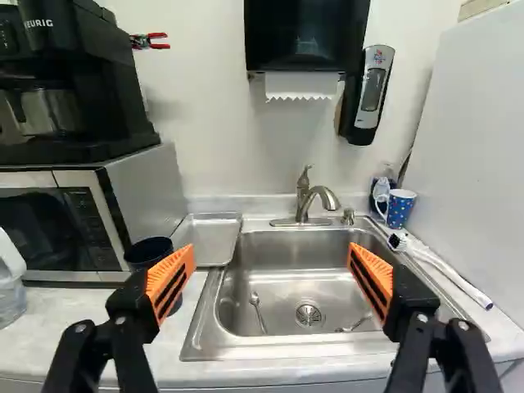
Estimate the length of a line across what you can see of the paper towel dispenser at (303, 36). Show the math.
Real size ≈ 29.0 cm
Edges: (246, 36), (363, 36)
Apparent size = 363 - 246 = 117 px
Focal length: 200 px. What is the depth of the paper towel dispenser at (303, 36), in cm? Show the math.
Depth = focal length * real size / apparent size = 200 * 29.0 / 117 = 49.6 cm
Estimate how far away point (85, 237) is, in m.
0.436
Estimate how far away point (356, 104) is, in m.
0.655
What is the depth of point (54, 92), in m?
0.435
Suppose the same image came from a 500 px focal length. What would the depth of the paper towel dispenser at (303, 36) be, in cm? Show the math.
Depth = focal length * real size / apparent size = 500 * 29.0 / 117 = 123.9 cm
